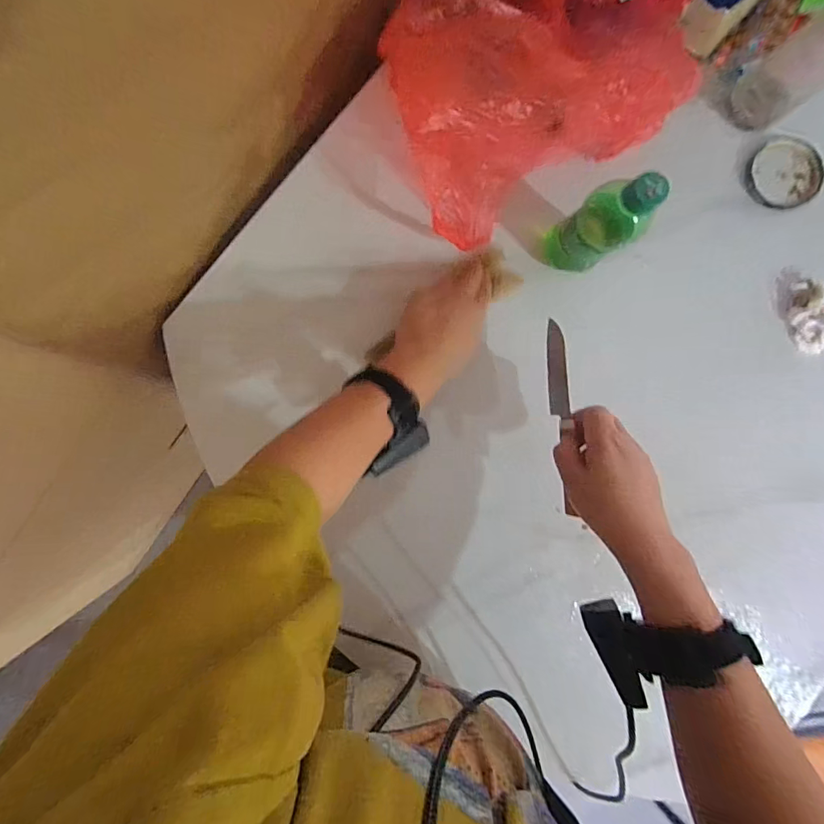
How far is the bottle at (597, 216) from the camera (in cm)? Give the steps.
Edge pixels: (552, 267), (663, 174)
Physical span ~ 14.4 cm
Span in the image = sqrt((663 - 552)**2 + (267 - 174)**2) = 145 px
Focal length ~ 430 px
Distance from the camera = focal length * physical span / span in the image = 430 * 14.4 / 145 = 42.7 cm
